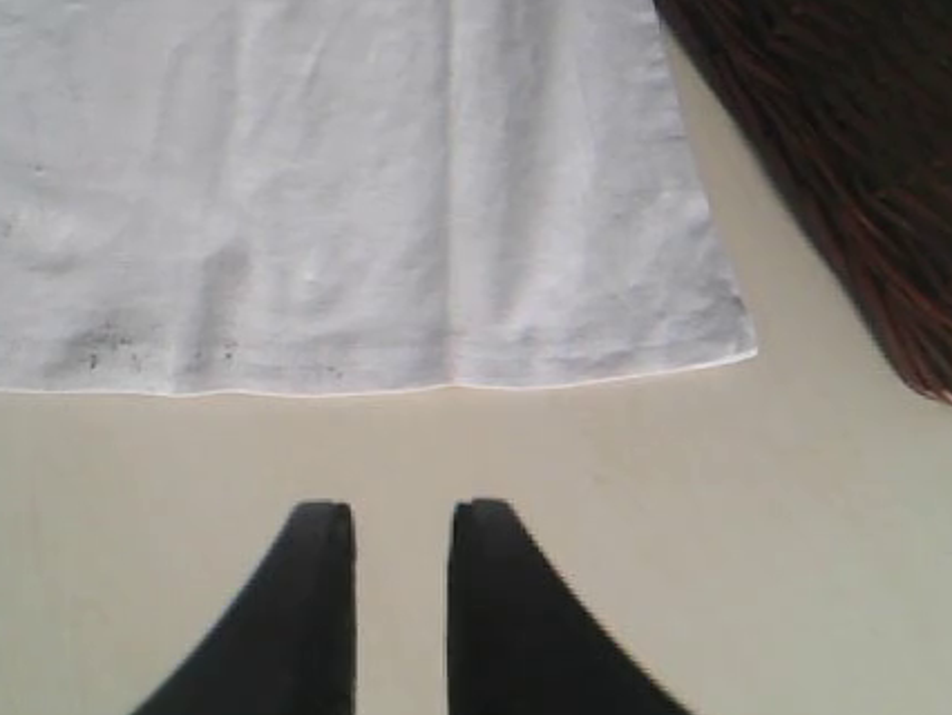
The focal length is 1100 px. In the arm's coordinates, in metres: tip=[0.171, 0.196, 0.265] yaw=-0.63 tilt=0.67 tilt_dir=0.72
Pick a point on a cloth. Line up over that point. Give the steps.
Cloth: at (99, 86)
Where the gripper would land: (247, 599)
Error right in the image ≈ -0.066 m
Error up in the image ≈ 0.189 m
Image right, in the arm's axes = (cos(yaw), sin(yaw)) = (cos(-0.63), sin(-0.63)) = (0.808, -0.589)
Image up, in the arm's axes = (-sin(yaw), cos(yaw)) = (0.589, 0.808)
Move = error right · image right + error up · image up = -0.066 · (0.808, -0.589) + 0.189 · (0.589, 0.808) = (0.058, 0.192) m
Goal = tip + move = (0.171, 0.196) + (0.058, 0.192) = (0.229, 0.388) m
Length of the move = √(0.058² + 0.192²) = 0.201 m
Lined up already (within 0.02 m)? 0.201 ≥ 0.02, so no
